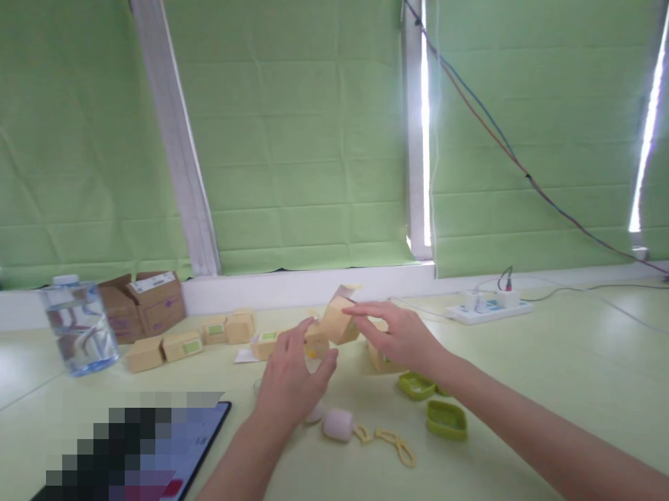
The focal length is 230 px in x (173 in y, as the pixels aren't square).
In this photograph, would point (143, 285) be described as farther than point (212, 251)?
No

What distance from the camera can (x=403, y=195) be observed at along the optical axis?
2.764 ft

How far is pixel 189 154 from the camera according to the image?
703 millimetres

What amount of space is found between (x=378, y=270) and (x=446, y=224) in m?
0.290

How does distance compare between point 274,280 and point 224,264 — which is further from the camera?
point 224,264

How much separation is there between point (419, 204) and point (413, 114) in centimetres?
39.0

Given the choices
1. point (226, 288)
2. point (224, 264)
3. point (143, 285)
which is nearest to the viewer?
point (143, 285)

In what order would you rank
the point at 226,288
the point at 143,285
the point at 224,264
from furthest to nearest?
the point at 224,264 → the point at 226,288 → the point at 143,285

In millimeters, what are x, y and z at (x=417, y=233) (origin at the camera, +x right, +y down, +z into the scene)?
(296, -82, 849)

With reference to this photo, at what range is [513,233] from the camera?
0.780m

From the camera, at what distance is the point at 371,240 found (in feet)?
2.885

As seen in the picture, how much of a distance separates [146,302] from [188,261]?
311 millimetres

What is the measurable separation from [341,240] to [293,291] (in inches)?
11.95

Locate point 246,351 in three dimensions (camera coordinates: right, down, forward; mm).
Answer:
(-186, 282, 460)

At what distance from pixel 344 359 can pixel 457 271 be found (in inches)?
21.47

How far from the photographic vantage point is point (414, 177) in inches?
32.16

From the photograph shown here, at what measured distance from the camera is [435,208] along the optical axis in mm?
763

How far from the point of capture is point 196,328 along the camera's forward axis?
0.517 m

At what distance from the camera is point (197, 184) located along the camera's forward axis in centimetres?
72.4

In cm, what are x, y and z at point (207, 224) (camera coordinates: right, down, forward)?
(-43.8, -11.8, 75.0)

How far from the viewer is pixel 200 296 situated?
2.439 ft

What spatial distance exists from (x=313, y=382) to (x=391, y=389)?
6.58 inches
